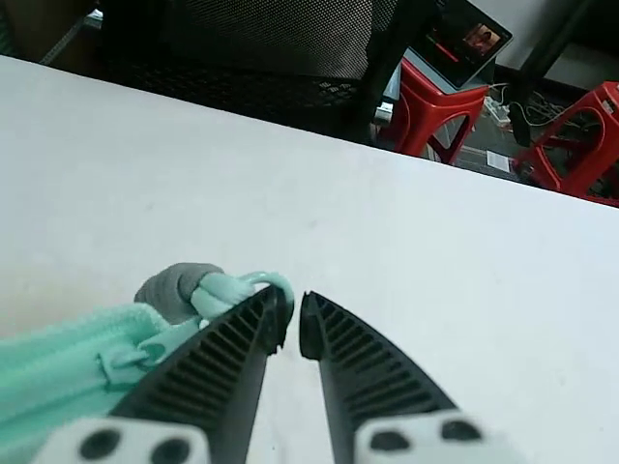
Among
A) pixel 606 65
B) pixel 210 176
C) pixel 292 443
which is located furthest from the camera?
pixel 606 65

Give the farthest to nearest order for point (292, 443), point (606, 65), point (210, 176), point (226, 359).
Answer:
point (606, 65), point (210, 176), point (292, 443), point (226, 359)

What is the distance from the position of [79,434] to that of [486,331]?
38.3 centimetres

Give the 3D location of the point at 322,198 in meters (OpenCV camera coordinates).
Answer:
(0.018, -0.027, 0.431)

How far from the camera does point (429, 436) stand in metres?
0.08

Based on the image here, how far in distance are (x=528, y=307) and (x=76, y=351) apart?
407 millimetres

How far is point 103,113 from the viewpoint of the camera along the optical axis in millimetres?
423

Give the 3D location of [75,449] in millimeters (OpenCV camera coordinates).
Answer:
(-38, 37, 73)

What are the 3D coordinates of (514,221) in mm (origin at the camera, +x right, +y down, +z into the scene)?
(225, -4, 474)

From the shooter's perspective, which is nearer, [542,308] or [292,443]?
[292,443]

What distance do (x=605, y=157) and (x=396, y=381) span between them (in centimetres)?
163.5

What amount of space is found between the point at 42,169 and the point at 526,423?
45.1 cm

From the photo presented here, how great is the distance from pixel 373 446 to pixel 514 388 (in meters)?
0.35

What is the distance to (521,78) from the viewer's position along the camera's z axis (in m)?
1.91

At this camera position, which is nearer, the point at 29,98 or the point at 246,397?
the point at 246,397

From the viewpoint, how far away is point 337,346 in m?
0.11

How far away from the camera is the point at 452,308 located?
0.40 metres

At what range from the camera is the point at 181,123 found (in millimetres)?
439

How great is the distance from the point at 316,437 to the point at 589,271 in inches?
13.62

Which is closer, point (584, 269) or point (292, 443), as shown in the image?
point (292, 443)

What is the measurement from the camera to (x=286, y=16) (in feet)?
2.01

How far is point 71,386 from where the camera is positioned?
0.13m

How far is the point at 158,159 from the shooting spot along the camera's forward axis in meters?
0.41
